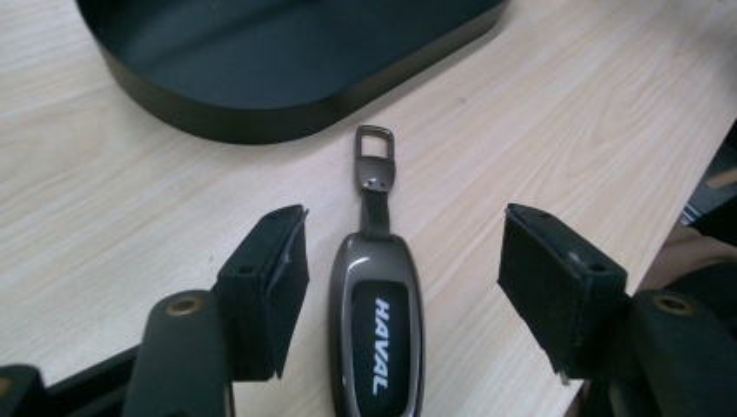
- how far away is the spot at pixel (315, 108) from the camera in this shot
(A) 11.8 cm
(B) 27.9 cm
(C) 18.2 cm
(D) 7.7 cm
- C
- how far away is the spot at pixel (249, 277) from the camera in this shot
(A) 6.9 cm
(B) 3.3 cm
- A
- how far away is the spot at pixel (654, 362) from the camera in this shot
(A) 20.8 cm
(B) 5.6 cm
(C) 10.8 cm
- B
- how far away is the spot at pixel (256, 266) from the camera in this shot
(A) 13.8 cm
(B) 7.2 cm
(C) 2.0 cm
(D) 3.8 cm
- B
